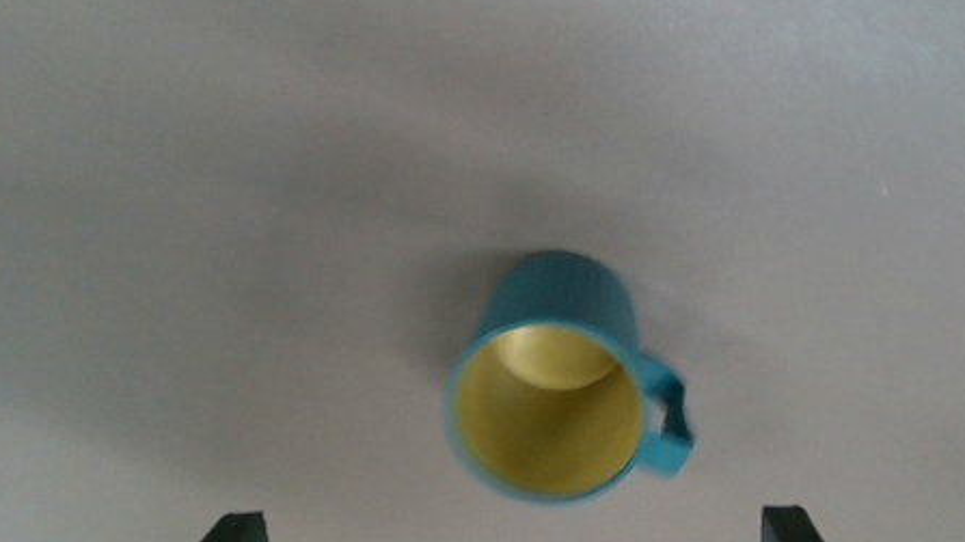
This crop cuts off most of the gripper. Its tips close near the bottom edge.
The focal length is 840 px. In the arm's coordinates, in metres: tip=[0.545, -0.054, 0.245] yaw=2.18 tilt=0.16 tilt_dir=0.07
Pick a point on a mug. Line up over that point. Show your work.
Mug: at (553, 383)
Where the gripper would land: (584, 216)
Offset right in the image ≈ -0.016 m
Offset up in the image ≈ -0.085 m
Image right, in the arm's axes = (cos(yaw), sin(yaw)) = (cos(2.18), sin(2.18)) = (-0.572, 0.820)
Image up, in the arm's axes = (-sin(yaw), cos(yaw)) = (-0.820, -0.572)
Move = offset right × image right + offset up × image up = -0.016 × (-0.572, 0.820) + (-0.085) × (-0.820, -0.572) = (0.079, 0.035) m
Target = tip + move = (0.545, -0.054) + (0.079, 0.035) = (0.624, -0.019) m
Length of the move = √(0.079² + 0.035²) = 0.086 m
Lined up already (within 0.02 m)? 0.086 ≥ 0.02, so no
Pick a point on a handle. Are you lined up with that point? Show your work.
Handle: at (663, 452)
Where the gripper would land: (584, 216)
Offset right in the image ≈ 0.037 m
Offset up in the image ≈ -0.084 m
Image right, in the arm's axes = (cos(yaw), sin(yaw)) = (cos(2.18), sin(2.18)) = (-0.572, 0.820)
Image up, in the arm's axes = (-sin(yaw), cos(yaw)) = (-0.820, -0.572)
Move = offset right × image right + offset up × image up = 0.037 × (-0.572, 0.820) + (-0.084) × (-0.820, -0.572) = (0.048, 0.078) m
Target = tip + move = (0.545, -0.054) + (0.048, 0.078) = (0.593, 0.024) m
Length of the move = √(0.048² + 0.078²) = 0.092 m
Lined up (within 0.02 m)? 0.092 ≥ 0.02, so no
